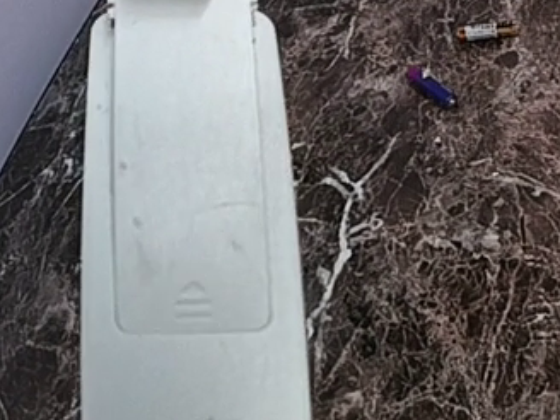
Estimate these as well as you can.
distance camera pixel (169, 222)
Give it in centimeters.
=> Roughly 9.2 centimeters.
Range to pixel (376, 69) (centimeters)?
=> Approximately 40.5 centimeters.
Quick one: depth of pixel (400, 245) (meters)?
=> About 0.325 meters.
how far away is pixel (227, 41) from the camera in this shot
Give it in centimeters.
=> It's 10.6 centimeters away.
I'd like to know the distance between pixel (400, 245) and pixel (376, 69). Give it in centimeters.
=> Around 14.3 centimeters, point to point.
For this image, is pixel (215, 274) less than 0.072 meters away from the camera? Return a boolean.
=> False
